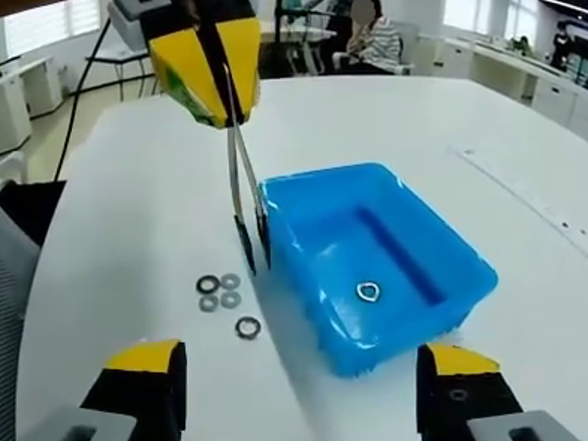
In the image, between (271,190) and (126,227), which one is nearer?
(271,190)

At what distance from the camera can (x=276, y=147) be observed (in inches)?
17.05

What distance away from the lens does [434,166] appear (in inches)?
15.95

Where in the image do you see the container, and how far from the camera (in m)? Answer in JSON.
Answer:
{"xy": [424, 280], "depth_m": 0.240}

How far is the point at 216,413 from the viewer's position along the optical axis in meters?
0.16

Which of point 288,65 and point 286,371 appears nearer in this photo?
point 286,371

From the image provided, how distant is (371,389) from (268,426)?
68 mm

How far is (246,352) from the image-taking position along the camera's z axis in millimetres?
197

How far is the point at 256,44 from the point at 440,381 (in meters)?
0.14

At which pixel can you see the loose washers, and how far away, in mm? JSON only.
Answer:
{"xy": [229, 298], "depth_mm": 232}

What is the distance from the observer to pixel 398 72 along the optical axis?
1911 mm

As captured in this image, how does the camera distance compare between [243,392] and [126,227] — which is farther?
[126,227]

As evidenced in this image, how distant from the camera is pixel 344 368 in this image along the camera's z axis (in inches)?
6.82

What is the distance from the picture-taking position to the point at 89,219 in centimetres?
29.9

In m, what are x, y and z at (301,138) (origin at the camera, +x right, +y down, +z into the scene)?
(0.011, -0.122, 0.459)

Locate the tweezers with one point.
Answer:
(244, 236)

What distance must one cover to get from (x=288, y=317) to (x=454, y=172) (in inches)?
12.45

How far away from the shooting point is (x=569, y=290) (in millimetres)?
221

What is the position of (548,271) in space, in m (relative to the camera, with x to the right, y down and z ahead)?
(0.260, 0.057, 0.244)

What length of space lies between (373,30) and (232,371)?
7.728ft
